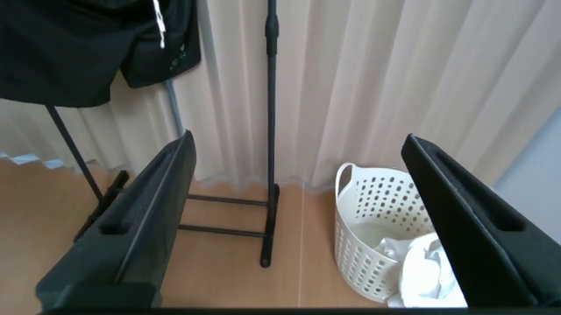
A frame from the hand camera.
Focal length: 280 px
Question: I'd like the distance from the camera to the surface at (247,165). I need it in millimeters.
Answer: 1336 mm

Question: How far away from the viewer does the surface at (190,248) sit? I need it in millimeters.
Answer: 1132 mm

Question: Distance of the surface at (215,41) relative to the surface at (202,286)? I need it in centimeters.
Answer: 84.6 cm

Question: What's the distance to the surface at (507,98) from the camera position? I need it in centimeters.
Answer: 97.9 cm

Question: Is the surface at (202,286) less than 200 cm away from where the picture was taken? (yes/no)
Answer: yes

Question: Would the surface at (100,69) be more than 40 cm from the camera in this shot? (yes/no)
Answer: yes

